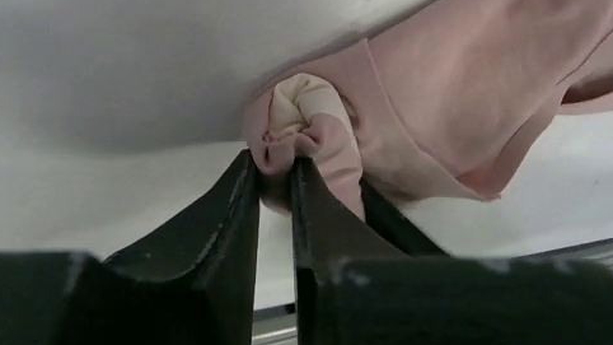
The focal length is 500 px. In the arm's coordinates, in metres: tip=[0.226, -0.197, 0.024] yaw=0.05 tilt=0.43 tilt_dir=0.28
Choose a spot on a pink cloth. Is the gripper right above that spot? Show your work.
Pink cloth: pixel (586, 24)
Spot straight below the gripper: (278, 158)
Gap right in the picture ≈ 0.102 m
Gap up in the picture ≈ 0.025 m
Picture right, in the arm's axes = (cos(yaw), sin(yaw)) = (cos(0.05), sin(0.05)) = (0.999, 0.050)
Picture up, in the arm's axes = (-sin(yaw), cos(yaw)) = (-0.050, 0.999)
Move = gap right × picture right + gap up × picture up = 0.102 × (0.999, 0.050) + 0.025 × (-0.050, 0.999) = (0.101, 0.030) m
Target = tip + move = (0.226, -0.197) + (0.101, 0.030) = (0.327, -0.167) m
Distance to move = √(0.101² + 0.030²) = 0.105 m
Lined up (within 0.02 m)? 0.105 ≥ 0.02, so no
